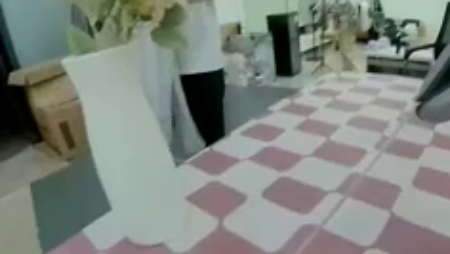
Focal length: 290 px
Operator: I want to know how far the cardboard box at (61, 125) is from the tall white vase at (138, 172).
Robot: Approximately 233.2 centimetres
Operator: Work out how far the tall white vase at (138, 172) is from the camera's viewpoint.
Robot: Approximately 30.2 centimetres
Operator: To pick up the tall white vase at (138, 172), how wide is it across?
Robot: Approximately 7.7 centimetres
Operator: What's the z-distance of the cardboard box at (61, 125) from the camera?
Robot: Approximately 208.1 centimetres
